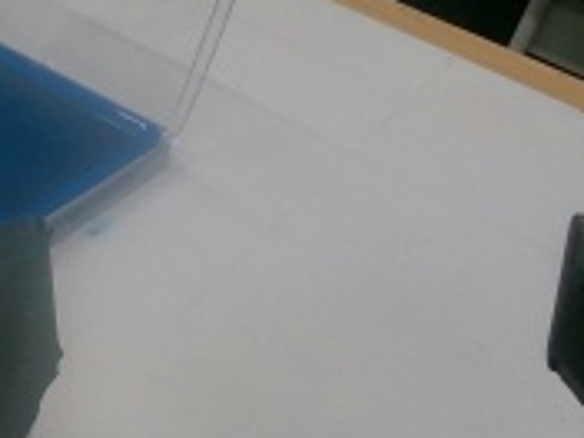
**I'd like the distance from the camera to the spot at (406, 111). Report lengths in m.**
Maybe 0.371 m.

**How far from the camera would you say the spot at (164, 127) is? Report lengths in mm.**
The spot at (164, 127) sits about 280 mm away.

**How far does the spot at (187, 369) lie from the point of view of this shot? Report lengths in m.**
It's about 0.211 m away.

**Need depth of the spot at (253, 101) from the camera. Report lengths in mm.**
It's roughly 343 mm from the lens.

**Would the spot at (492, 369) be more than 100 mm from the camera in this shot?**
Yes

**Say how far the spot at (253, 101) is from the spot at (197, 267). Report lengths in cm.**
It's about 12.2 cm.

